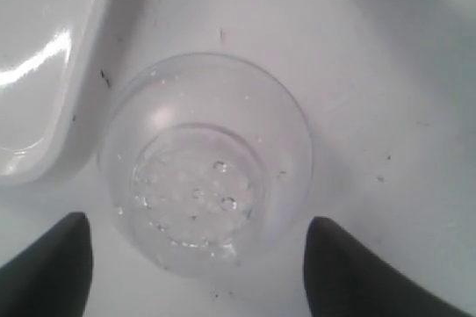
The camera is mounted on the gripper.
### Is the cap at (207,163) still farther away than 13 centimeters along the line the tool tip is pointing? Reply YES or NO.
NO.

